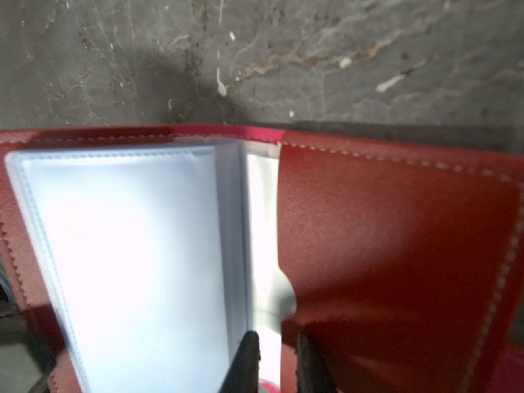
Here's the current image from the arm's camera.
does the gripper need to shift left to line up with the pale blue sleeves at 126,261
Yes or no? Yes
